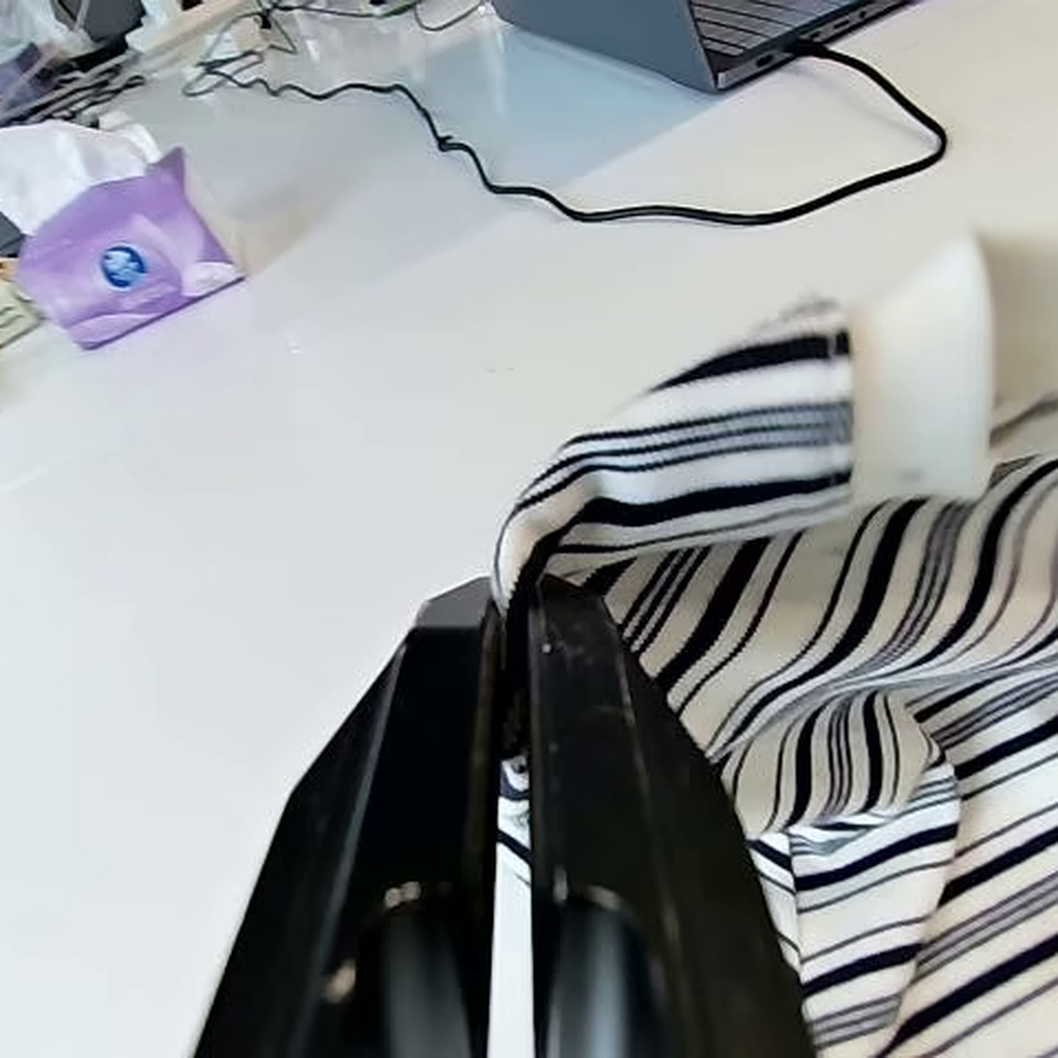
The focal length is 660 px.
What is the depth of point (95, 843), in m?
0.218
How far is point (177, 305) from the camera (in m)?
0.428
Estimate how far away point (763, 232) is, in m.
0.317
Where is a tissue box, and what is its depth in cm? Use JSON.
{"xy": [126, 254], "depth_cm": 39.9}
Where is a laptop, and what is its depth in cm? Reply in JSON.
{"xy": [719, 56], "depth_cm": 42.1}
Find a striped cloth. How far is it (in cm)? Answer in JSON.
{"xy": [959, 706], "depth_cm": 15.0}
